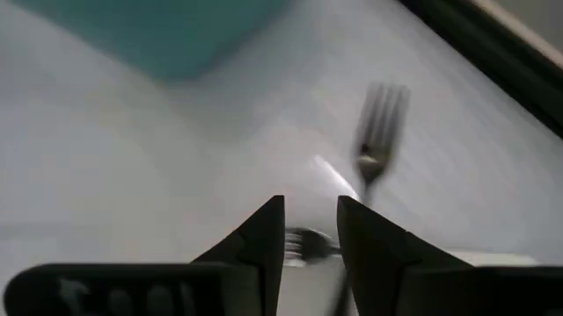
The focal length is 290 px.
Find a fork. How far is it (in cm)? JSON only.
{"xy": [303, 241], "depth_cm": 18.1}
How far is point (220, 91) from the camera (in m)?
0.213
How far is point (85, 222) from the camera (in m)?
0.203
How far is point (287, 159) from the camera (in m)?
0.195
